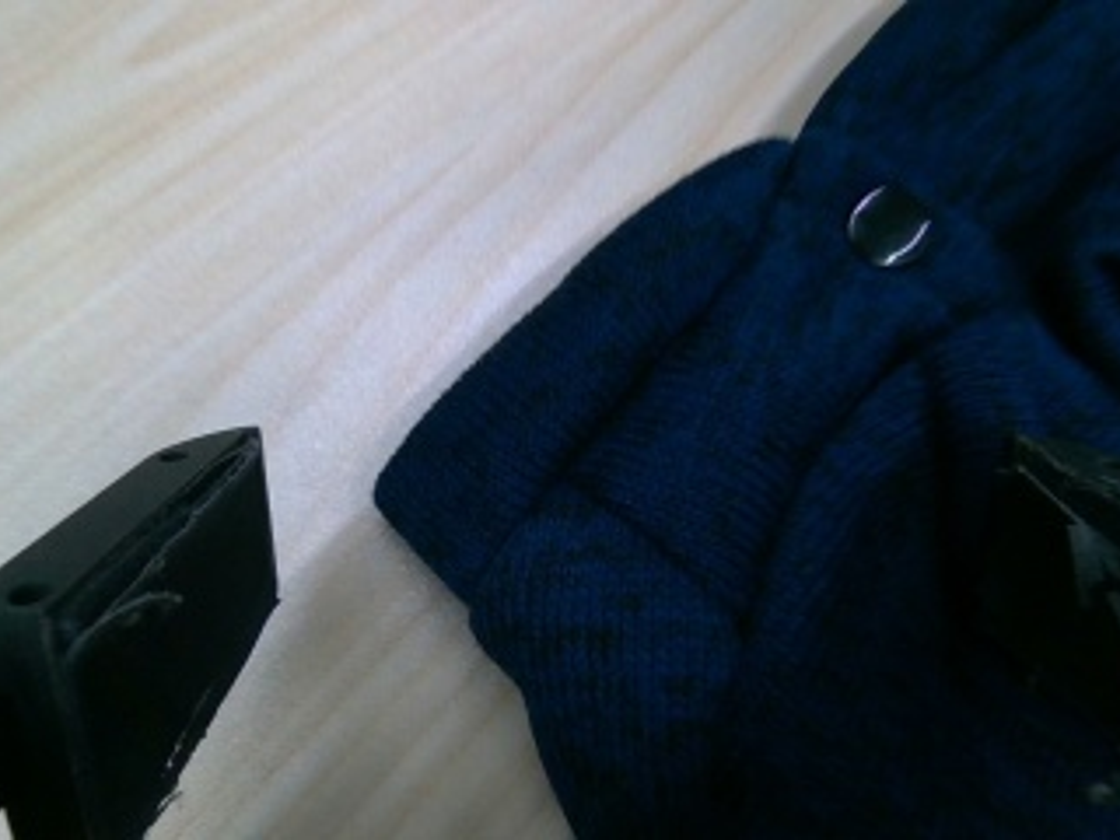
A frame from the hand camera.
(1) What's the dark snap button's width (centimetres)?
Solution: 1.1 centimetres.
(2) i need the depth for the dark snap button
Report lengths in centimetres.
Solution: 10.4 centimetres.
